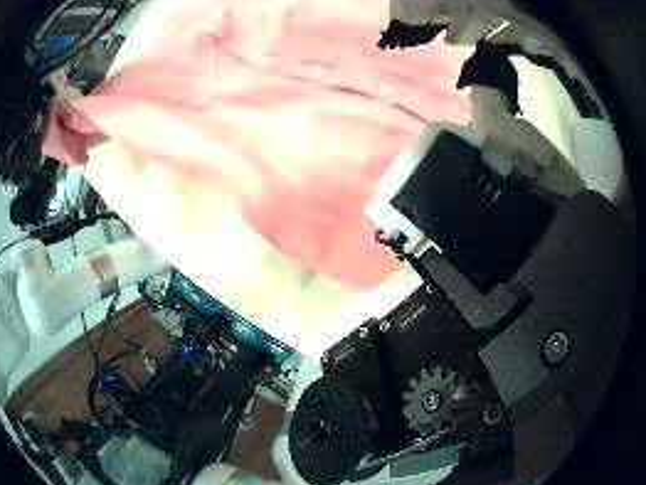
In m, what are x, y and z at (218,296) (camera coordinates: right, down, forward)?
(-0.167, 0.088, 0.261)

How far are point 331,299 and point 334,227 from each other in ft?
0.308

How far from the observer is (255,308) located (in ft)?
0.839

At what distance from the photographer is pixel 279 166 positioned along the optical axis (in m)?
0.193

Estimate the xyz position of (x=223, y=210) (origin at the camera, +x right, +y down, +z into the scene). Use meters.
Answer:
(-0.130, -0.043, 0.220)

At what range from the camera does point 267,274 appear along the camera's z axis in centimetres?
23.6

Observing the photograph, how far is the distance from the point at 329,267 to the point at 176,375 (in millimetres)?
747

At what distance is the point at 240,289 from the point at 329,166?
0.206 meters

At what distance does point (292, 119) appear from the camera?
179 mm

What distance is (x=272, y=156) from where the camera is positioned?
191 mm

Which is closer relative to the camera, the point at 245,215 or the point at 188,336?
the point at 245,215

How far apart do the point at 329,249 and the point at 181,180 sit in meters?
0.234

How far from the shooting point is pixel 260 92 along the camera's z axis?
0.173 meters

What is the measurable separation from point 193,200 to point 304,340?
266mm

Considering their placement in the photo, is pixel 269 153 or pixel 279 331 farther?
pixel 279 331

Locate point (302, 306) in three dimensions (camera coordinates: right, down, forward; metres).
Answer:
(-0.027, 0.087, 0.242)

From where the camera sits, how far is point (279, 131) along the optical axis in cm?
18.4

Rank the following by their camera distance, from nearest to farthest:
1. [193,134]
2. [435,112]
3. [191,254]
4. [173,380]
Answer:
[435,112]
[193,134]
[191,254]
[173,380]

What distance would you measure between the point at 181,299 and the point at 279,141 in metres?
0.405

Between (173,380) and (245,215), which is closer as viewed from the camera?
(245,215)

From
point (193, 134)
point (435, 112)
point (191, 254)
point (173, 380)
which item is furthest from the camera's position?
point (173, 380)

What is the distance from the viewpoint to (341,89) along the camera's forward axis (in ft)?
0.541

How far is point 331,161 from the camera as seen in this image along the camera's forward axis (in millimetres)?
185
